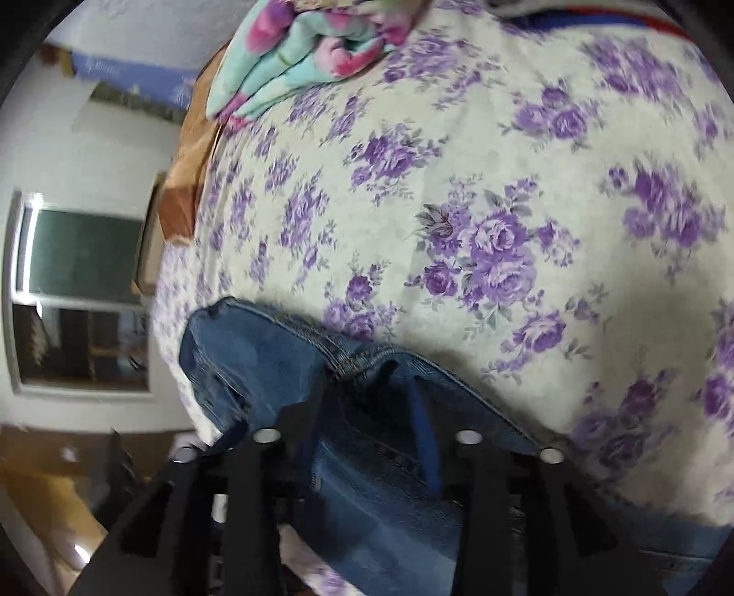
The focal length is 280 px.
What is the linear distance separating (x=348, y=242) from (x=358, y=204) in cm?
2.7

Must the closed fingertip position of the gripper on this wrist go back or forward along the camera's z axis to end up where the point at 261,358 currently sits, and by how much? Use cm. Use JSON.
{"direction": "forward", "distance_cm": 3.9}

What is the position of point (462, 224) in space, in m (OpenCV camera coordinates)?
(0.048, -0.045, 0.135)

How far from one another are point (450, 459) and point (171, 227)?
2.394ft

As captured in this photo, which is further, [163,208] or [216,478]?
[163,208]

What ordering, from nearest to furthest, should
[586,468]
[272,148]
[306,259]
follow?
[586,468] < [306,259] < [272,148]

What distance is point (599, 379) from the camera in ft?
0.286

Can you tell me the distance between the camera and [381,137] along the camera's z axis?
171 millimetres

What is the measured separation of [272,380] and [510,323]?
134 millimetres

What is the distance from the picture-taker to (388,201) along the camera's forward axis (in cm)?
16.6

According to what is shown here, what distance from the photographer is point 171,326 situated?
1.867 feet

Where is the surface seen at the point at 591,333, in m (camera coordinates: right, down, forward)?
(0.094, 0.009, 0.092)

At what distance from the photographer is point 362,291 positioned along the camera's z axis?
0.176 metres

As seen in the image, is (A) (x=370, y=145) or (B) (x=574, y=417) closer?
(B) (x=574, y=417)

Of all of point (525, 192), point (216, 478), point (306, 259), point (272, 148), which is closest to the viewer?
point (216, 478)

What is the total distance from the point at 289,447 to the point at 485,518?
55 millimetres

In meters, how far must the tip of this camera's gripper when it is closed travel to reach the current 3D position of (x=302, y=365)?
0.043

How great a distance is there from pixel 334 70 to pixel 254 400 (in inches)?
11.44

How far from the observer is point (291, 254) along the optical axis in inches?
9.17

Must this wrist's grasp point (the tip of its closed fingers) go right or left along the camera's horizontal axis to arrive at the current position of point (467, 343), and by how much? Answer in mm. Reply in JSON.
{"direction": "right", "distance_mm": 47}

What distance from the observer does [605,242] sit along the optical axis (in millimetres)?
88

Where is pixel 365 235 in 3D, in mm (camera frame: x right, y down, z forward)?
(-2, -48, 176)

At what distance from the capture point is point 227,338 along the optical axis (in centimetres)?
19.3

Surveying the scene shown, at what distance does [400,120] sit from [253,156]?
26.2cm

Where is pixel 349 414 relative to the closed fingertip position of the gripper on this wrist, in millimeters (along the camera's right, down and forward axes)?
(-10, 13, 2)

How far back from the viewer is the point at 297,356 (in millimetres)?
153
